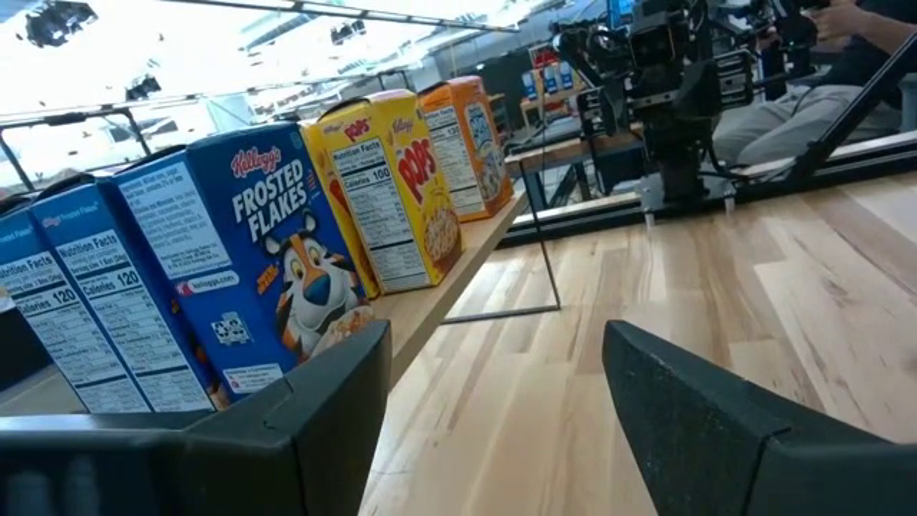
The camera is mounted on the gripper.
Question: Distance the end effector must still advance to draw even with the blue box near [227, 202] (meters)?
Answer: 0.076

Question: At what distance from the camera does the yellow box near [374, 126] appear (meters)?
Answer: 0.271

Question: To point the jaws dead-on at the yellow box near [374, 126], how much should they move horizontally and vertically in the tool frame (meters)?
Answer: left 0.061 / up 0.037

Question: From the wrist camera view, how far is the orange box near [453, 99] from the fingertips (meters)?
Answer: 0.329

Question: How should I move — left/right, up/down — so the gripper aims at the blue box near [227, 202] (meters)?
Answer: left 0.100 / up 0.016

